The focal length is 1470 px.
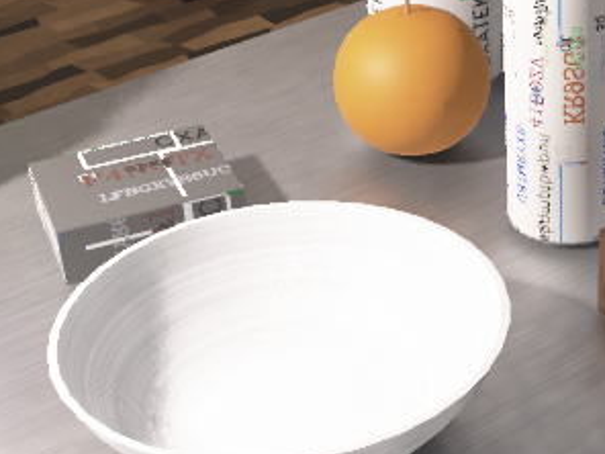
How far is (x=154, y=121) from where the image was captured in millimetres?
789

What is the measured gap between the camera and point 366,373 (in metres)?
0.570

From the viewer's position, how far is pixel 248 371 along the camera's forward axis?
57.9 centimetres

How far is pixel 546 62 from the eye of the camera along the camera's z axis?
1.952 feet

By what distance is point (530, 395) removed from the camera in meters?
0.554

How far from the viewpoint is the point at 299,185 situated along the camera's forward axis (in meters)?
0.714

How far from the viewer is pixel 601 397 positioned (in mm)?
548

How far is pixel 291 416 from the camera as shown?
1.810 ft
